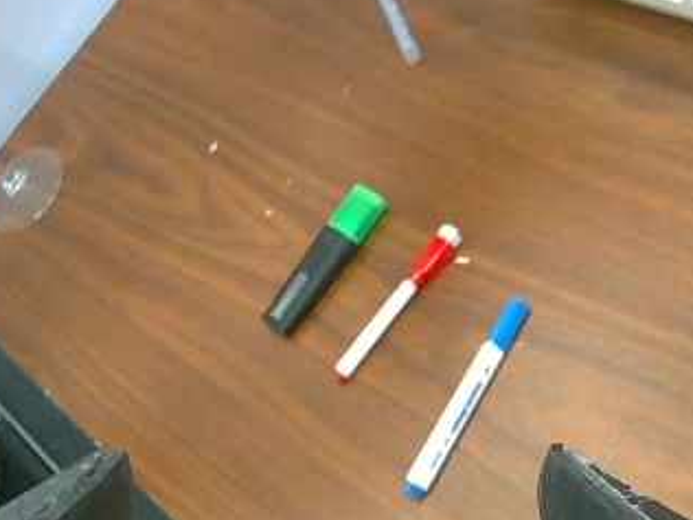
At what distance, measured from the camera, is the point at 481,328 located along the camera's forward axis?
1.595 feet

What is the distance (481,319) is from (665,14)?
8.62 inches

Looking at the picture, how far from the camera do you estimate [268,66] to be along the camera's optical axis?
2.200 feet

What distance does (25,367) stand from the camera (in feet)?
2.070

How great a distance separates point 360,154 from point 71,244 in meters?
0.246

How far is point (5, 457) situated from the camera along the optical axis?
0.591 metres

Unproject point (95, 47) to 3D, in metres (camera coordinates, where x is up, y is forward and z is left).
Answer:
(0.186, 0.785, 0.222)

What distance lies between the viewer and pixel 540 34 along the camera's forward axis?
0.571 m

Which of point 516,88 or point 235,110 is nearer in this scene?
point 516,88

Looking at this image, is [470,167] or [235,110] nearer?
[470,167]

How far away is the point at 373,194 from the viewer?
1.792 feet

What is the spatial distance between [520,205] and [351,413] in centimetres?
15.7

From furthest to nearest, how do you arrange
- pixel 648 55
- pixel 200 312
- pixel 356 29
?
pixel 356 29
pixel 200 312
pixel 648 55

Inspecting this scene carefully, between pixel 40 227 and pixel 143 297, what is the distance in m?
0.146

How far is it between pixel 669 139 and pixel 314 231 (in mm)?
222

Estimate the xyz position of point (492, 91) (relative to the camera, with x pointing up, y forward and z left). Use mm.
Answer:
(106, 566, -93)

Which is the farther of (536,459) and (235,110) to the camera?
(235,110)

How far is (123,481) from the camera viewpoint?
14.2 centimetres

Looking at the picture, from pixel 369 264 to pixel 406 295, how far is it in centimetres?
4.2

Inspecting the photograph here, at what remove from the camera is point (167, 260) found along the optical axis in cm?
62.0

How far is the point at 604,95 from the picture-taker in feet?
1.728

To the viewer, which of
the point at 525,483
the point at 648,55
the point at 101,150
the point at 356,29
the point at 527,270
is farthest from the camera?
the point at 101,150

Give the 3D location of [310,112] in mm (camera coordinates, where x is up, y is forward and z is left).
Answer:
(102, 627, 26)
